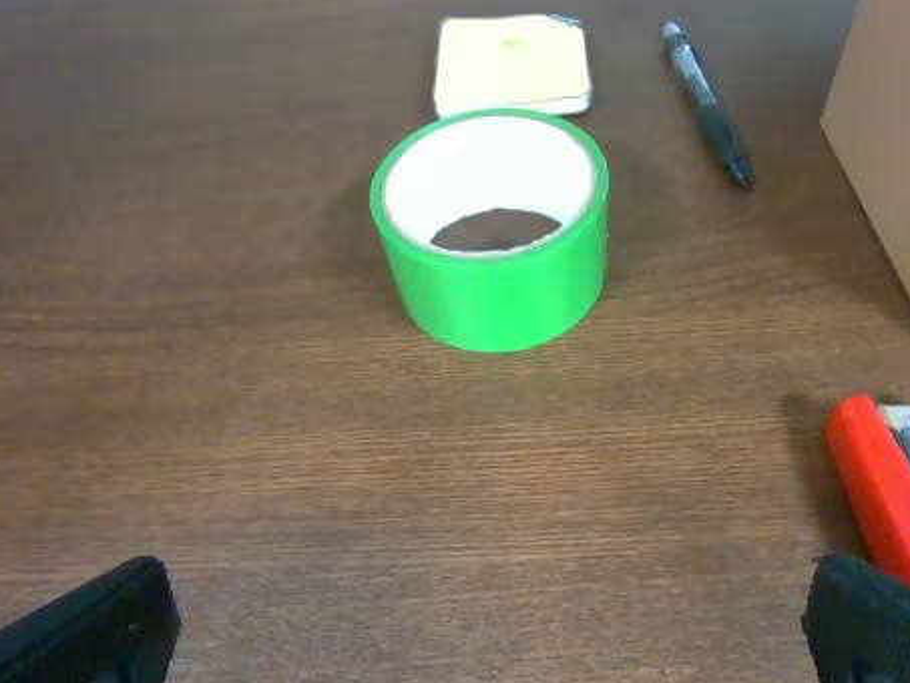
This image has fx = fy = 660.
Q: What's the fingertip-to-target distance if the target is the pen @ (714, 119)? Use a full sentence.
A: From the fingertips, the distance to the pen @ (714, 119) comes to 28.8 cm.
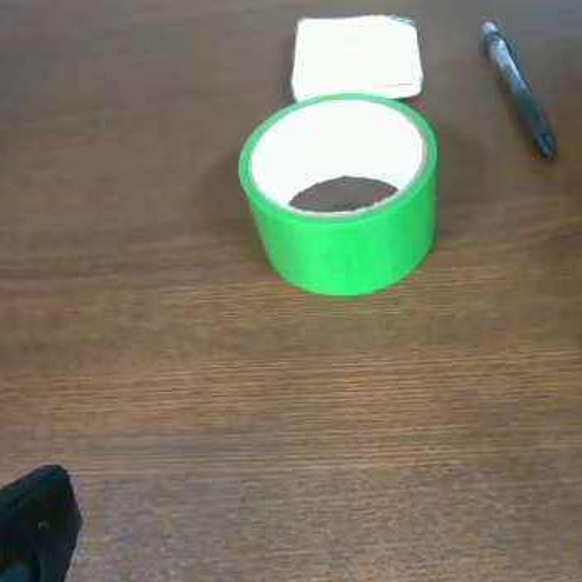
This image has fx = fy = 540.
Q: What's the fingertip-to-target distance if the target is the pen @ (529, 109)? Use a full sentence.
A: From the fingertips, the distance to the pen @ (529, 109) comes to 28.2 cm.
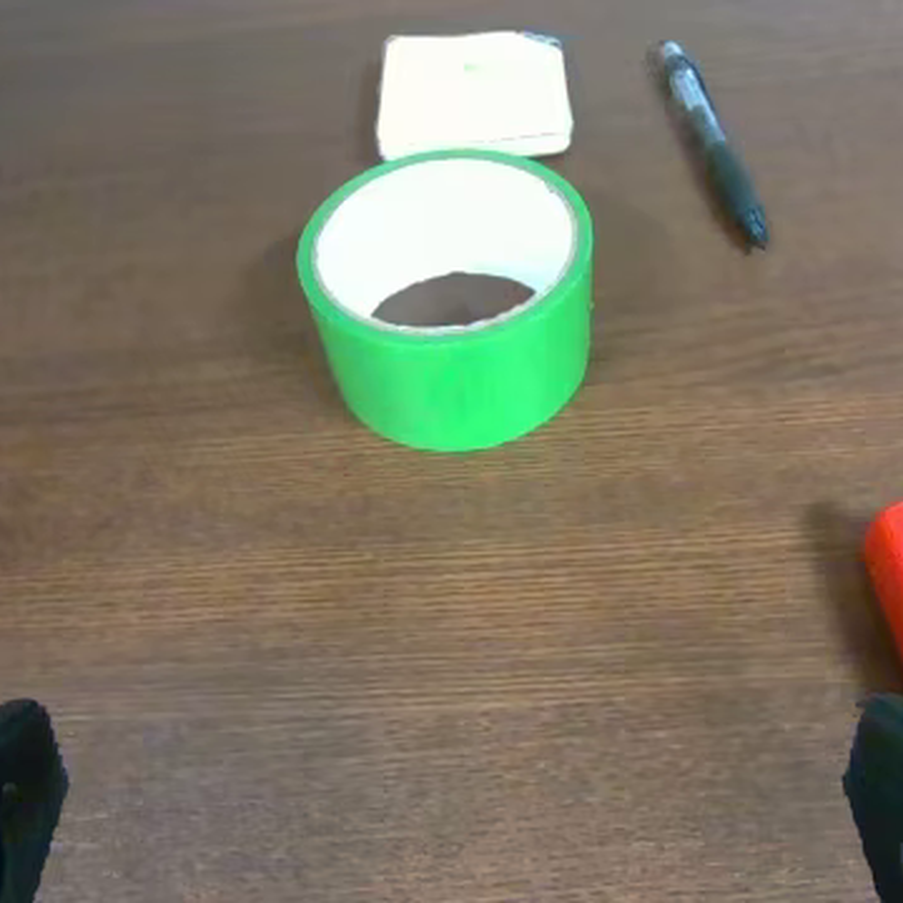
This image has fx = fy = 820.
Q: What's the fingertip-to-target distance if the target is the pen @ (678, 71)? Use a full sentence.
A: From the fingertips, the distance to the pen @ (678, 71) comes to 34.5 cm.
